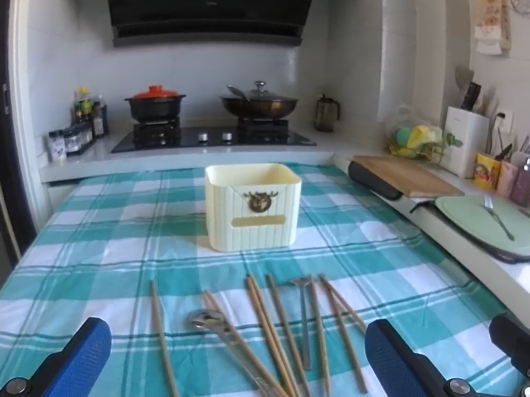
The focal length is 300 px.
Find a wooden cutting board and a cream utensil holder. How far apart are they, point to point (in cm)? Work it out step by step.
Wooden cutting board: pixel (401, 174), depth ≈ 75.3 cm
Cream utensil holder: pixel (251, 200), depth ≈ 50.4 cm
Gap in the image plane ≈ 45.2 cm
Depth gap = 75.3 - 50.4 = 24.9 cm
Total distance = √(gap in the image plane² + depth gap²) = √(45.2² + 24.9²) = 51.6 cm
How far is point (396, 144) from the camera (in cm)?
102.4
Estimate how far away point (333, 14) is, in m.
1.193
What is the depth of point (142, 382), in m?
0.301
